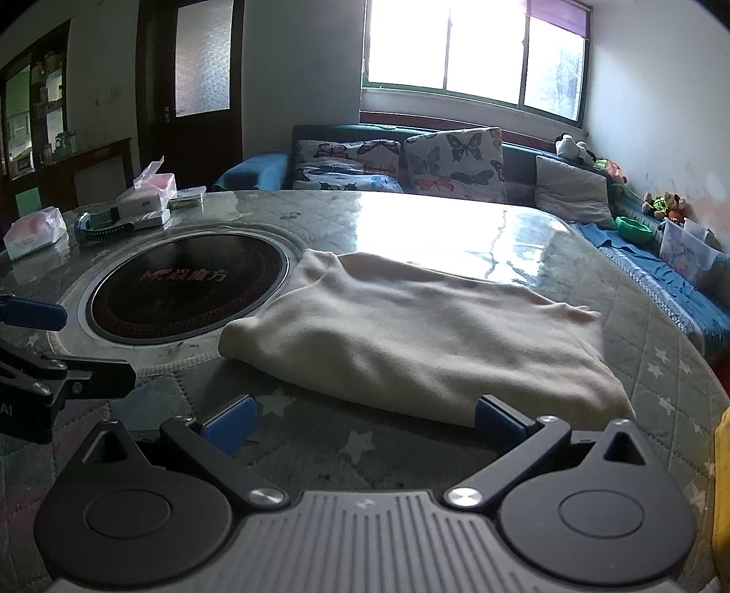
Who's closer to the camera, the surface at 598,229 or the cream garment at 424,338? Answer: cream garment at 424,338
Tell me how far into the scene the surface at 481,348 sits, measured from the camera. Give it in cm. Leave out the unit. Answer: 21.2
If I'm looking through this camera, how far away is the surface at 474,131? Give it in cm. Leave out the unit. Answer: 176.2
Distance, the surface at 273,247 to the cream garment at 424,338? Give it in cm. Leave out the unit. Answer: 25.3
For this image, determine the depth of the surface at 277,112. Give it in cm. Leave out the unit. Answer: 185.9
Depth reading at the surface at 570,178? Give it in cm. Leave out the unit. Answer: 181.0
